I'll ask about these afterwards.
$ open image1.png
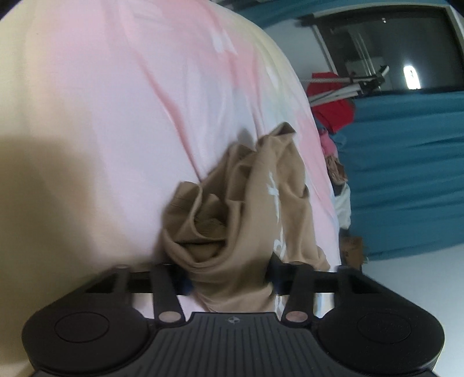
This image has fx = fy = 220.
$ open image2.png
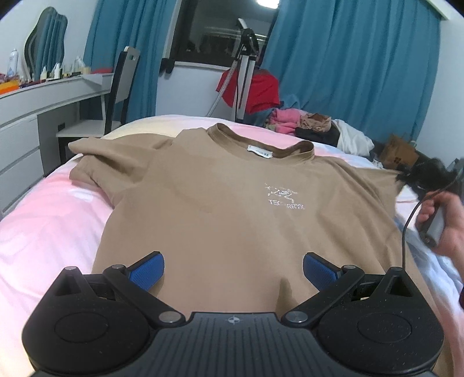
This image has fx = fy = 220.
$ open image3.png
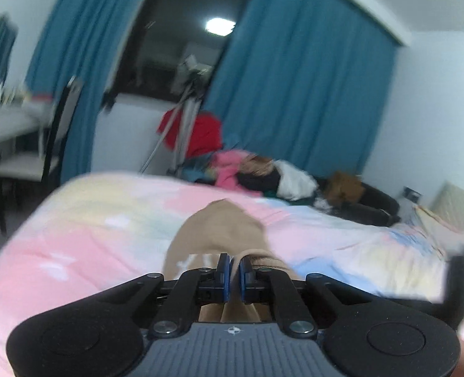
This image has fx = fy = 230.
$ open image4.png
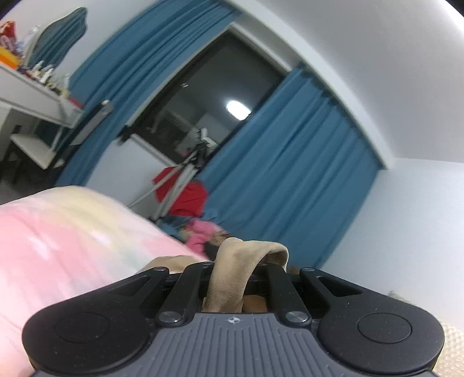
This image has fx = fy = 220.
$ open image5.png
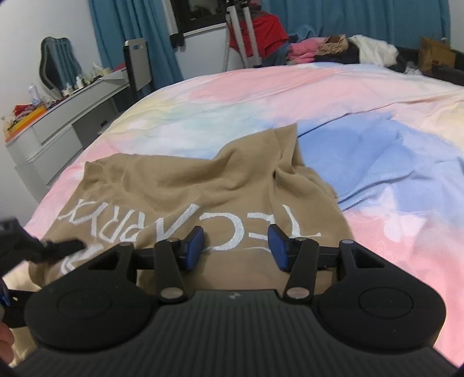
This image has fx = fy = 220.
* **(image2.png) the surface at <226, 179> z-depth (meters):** 0.31
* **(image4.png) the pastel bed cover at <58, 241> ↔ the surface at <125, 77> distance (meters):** 1.65
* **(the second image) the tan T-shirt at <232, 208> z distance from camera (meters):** 0.26
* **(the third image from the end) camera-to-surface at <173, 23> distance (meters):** 1.50
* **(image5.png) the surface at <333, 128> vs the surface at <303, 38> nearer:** surface at <333, 128>
